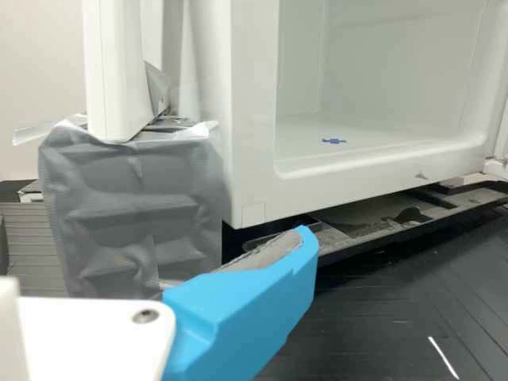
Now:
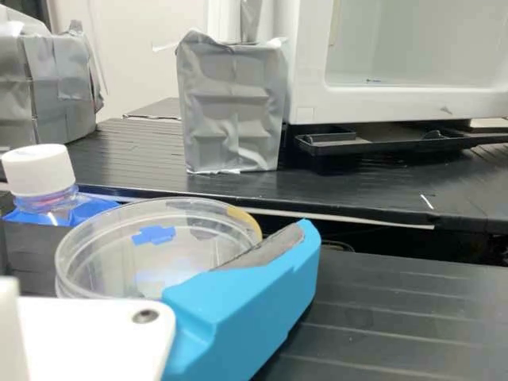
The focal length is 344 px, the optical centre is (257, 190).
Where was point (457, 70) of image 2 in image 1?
[418, 116]
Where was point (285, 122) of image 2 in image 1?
[226, 227]
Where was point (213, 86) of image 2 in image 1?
[107, 202]
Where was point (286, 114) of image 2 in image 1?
[228, 218]
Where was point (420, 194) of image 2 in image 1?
[427, 337]
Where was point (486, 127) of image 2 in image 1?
[465, 184]
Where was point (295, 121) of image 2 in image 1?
[241, 225]
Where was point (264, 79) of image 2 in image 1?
[188, 183]
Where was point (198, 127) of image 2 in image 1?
[89, 263]
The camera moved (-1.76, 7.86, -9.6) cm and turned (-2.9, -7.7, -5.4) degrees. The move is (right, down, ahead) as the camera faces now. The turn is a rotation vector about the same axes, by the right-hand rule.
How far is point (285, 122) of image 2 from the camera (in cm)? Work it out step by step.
In image 1: (226, 227)
Lens distortion: small
Corrected for the turn = (226, 227) rotated by (2.9, 7.7, 5.4) degrees = (270, 208)
Shift in y = 208 - 122 = 86 px
Pixels from centre = 208 - 190 = 18 px
Depth = (focal length × move down - pixels from centre × move ahead) / shift = (344 × 7.86 - 18 × (-9.6)) / 86 = (2703.84 - (-172.8)) / 86 = 2876.64 / 86 = 33.4 cm
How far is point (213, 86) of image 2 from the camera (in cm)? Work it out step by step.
In image 1: (107, 202)
Lens distortion: small
Corrected for the turn = (107, 202) rotated by (2.9, 7.7, 5.4) degrees = (160, 173)
Shift in y = 173 - 86 = 87 px
Pixels from centre = 173 - 190 = -17 px
Depth = (focal length × move down - pixels from centre × move ahead) / shift = (344 × 7.86 - (-17) × (-9.6)) / 87 = (2703.84 - 163.2) / 87 = 2540.64 / 87 = 29.2 cm
